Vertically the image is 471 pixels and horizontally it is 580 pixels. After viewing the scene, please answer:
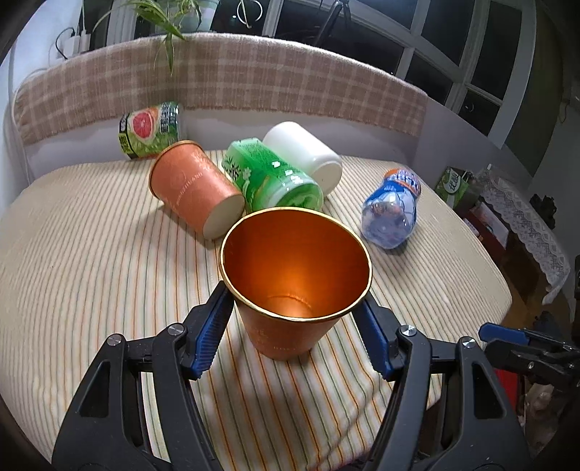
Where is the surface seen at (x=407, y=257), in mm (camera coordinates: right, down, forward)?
(145, 36, 247)

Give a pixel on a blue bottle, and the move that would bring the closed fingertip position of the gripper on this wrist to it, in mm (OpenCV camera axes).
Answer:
(393, 210), offset (106, -53, 80)

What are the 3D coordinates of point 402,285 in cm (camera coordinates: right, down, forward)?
(12.0, 6.1, 21.2)

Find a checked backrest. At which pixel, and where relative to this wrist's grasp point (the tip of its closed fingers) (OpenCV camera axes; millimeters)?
(254,80), offset (-59, -277, 173)

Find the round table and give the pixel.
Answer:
(73, 254)

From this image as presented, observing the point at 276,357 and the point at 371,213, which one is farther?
the point at 371,213

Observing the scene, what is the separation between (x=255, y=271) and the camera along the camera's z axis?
0.137 m

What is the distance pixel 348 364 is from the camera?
0.472 feet

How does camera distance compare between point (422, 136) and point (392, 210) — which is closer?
point (392, 210)

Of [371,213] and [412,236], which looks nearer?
[371,213]

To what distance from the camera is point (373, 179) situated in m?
0.377

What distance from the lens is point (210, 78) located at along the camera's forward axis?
0.913 feet

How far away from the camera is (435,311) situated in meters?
0.193

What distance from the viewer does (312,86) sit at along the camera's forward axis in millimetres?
341

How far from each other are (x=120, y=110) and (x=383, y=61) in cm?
144.5

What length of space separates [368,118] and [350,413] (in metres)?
0.505

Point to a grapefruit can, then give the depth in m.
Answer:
[149, 128], 0.243 m

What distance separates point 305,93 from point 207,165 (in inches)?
10.51

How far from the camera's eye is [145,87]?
24.2 cm

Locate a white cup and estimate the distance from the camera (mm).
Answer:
(305, 154), 240 mm

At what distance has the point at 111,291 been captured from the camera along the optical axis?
5.38 inches

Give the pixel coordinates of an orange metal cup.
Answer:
[295,283]

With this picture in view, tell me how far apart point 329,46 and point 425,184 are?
39.47 inches
